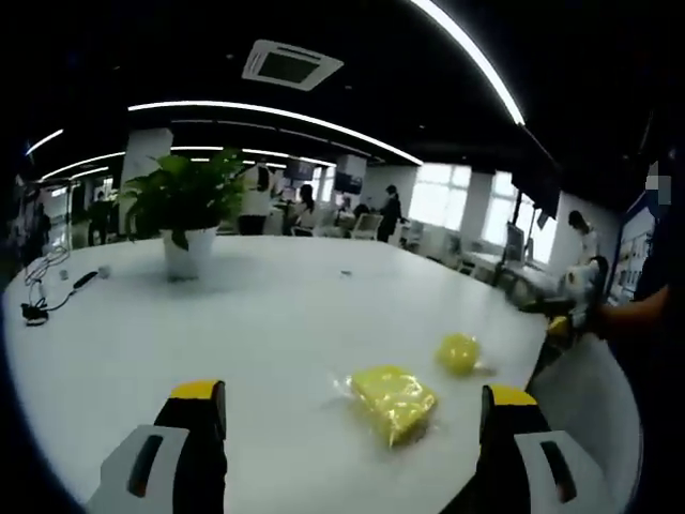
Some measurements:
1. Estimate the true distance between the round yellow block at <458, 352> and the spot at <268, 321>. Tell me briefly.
approx 0.330 meters
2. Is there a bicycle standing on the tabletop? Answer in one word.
No
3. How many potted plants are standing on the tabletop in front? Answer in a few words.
One potted plant
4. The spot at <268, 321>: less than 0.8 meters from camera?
Yes.
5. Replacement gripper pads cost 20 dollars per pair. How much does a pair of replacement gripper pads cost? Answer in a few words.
20 dollars
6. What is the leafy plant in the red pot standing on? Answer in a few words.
The pot is white; it's on the tabletop.
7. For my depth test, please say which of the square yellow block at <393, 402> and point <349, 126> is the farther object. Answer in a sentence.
Point <349, 126> is farther.
